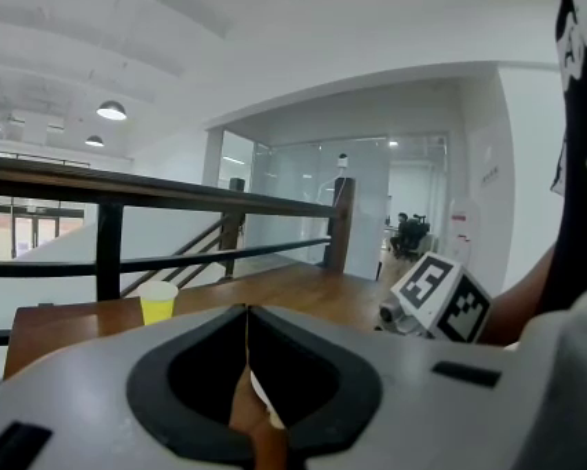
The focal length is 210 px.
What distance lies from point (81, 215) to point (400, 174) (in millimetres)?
8433

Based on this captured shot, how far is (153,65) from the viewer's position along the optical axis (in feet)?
8.318

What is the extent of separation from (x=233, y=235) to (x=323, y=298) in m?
2.118

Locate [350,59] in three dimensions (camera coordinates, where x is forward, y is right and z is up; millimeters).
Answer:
(1531, 607, 1543)

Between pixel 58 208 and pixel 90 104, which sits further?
pixel 58 208

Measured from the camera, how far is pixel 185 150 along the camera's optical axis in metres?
3.382

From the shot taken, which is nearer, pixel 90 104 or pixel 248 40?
pixel 248 40

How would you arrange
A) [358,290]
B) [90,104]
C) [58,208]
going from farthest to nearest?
[58,208] → [90,104] → [358,290]

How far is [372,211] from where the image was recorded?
3.515 m

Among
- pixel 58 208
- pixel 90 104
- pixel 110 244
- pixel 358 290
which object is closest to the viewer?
pixel 110 244

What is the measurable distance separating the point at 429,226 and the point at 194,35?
4924 mm

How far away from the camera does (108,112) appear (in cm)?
215.8

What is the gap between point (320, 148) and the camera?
3.906 metres

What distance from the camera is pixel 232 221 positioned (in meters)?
2.541

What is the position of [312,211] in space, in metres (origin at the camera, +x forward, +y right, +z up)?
(1.273, 0.114, 0.140)

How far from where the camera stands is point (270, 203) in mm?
862

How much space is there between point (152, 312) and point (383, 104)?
3.201 metres

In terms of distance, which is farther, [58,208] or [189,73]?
[58,208]

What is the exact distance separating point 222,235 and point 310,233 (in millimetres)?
1869

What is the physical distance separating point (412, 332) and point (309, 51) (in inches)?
98.01

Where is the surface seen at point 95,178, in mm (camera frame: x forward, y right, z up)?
(309, -419, 111)

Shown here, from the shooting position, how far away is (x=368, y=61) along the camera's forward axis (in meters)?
1.453

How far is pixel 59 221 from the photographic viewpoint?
389.7 centimetres
